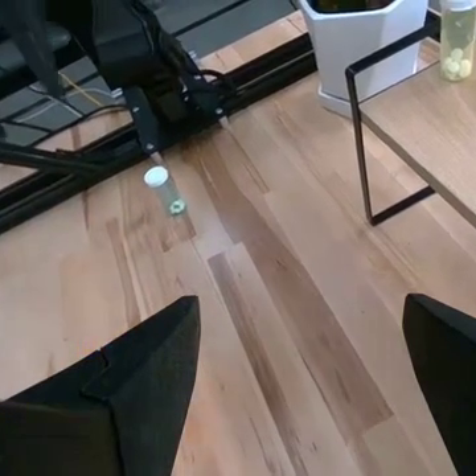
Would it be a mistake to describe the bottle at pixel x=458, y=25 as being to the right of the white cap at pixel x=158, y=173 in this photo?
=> no
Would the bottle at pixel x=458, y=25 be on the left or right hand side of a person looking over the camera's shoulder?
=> right
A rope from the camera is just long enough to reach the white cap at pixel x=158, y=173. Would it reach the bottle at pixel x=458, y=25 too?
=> yes
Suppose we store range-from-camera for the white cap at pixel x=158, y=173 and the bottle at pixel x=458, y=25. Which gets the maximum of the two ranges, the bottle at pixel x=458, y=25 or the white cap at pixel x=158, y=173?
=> the white cap
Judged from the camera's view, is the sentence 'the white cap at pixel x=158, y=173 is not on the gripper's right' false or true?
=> true
